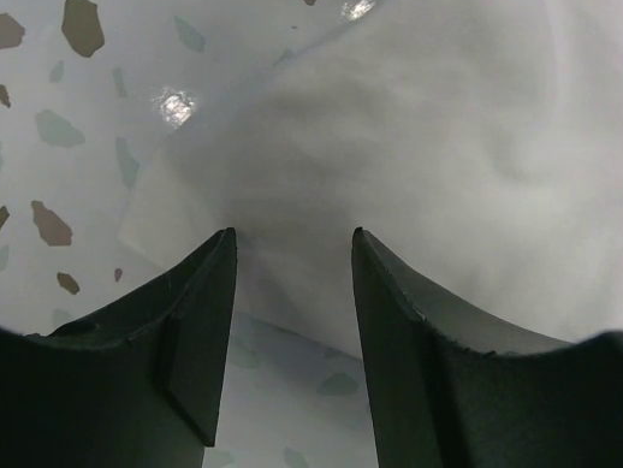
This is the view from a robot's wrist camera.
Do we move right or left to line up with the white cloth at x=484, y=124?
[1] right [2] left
[1] right
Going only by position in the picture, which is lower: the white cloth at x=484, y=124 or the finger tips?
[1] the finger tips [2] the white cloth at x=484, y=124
[1] the finger tips
